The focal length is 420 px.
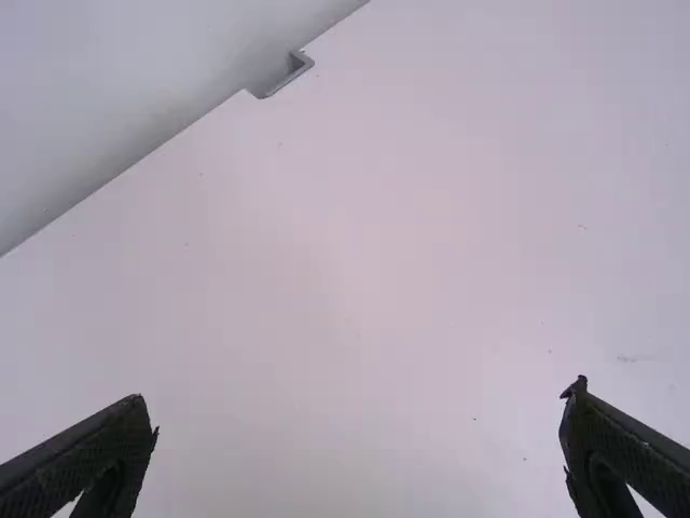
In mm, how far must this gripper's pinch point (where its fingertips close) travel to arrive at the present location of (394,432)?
157

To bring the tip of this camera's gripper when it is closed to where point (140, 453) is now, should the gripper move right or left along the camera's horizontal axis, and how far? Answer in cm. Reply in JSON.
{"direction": "left", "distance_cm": 4.7}

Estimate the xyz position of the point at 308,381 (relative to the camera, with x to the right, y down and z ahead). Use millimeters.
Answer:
(-28, 72, 258)

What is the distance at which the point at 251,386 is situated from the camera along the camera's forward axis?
0.261 meters

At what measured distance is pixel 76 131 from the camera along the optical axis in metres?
0.346

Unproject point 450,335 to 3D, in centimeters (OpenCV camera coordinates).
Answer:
(5.9, 4.4, 25.9)

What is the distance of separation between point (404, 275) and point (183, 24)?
0.928 feet

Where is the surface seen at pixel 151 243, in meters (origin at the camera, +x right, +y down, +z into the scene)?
(-0.158, -0.015, 0.326)

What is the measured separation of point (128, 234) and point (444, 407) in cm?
27.1

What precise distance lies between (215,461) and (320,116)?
277mm

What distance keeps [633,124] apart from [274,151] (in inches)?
10.99

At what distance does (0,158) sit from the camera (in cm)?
32.4

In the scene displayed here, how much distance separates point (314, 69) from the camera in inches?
15.60

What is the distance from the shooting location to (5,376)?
0.950ft

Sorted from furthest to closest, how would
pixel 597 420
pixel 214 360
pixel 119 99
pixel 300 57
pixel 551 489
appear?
1. pixel 300 57
2. pixel 119 99
3. pixel 214 360
4. pixel 551 489
5. pixel 597 420

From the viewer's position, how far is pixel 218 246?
315mm

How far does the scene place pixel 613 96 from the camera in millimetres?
327

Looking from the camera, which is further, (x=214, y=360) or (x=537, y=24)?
(x=537, y=24)

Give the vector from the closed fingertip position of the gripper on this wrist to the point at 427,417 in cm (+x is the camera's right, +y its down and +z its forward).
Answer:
(4.1, 5.3, 14.4)

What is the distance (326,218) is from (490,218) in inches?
4.61

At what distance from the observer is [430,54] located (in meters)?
0.381

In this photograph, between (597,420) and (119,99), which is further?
(119,99)

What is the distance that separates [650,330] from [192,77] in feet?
1.340

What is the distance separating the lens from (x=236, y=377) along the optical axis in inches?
10.45

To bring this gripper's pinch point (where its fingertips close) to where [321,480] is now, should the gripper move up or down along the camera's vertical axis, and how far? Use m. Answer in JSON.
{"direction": "down", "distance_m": 0.085}

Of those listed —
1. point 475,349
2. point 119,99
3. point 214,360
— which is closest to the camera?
point 475,349
